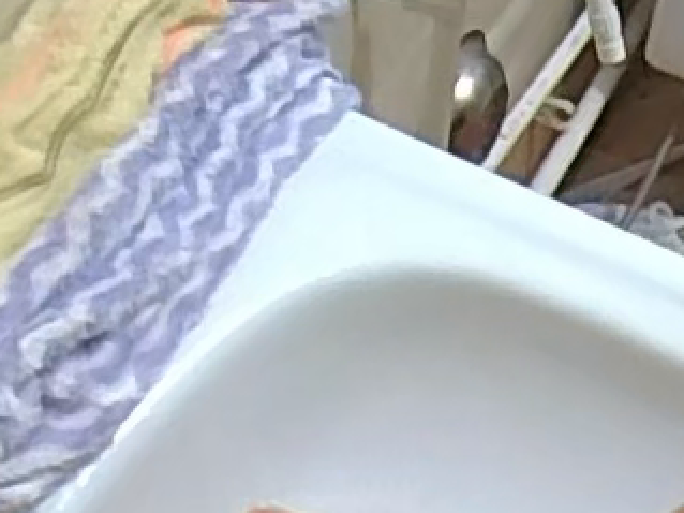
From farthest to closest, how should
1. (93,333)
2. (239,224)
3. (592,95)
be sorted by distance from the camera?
(592,95), (239,224), (93,333)

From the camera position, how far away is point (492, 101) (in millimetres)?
1083

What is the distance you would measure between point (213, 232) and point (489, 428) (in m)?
0.15

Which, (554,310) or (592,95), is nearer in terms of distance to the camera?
(554,310)

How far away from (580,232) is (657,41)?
2.616 feet

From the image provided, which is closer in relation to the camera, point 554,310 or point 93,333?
point 93,333

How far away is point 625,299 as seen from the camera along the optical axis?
0.51 meters

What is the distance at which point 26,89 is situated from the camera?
0.48 metres

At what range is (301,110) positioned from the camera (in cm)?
53.4

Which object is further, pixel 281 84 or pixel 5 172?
pixel 281 84

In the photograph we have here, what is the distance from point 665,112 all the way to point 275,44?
1.21 m

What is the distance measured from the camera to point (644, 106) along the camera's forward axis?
1.64 m

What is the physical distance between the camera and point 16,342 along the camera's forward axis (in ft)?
1.39

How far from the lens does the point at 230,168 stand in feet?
1.65

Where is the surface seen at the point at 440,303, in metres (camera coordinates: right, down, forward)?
(0.041, 0.019, 0.521)

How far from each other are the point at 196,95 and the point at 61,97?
5.0 centimetres

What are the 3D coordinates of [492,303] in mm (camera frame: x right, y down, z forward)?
(62, 19, 520)

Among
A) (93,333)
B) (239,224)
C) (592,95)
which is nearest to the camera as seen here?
(93,333)

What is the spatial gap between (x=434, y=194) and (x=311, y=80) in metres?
0.07

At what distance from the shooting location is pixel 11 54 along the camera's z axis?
49.8 centimetres

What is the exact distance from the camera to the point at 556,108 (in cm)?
132.8

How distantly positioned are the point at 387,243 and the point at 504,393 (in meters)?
0.08

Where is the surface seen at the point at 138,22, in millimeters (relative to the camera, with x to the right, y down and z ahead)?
(-78, -90, 495)
